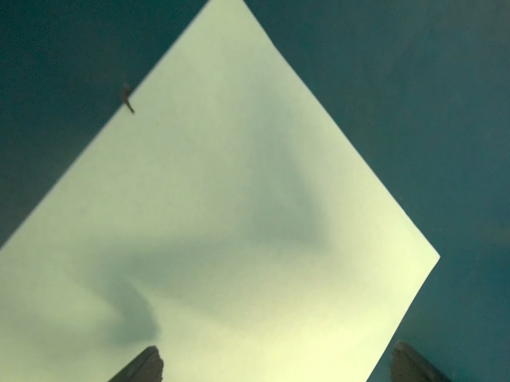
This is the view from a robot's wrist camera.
- Please report the left/right offset of the sheet located at <233, 209> from the gripper. (Unit: m) Positive means right.
= -0.018
- By how much should the gripper move forward to bring its tips level with the sheet located at <233, 209> in m?
= 0.038
- As the gripper's camera sees it, which way, up or down, to aim at the sheet located at <233, 209>?
= up
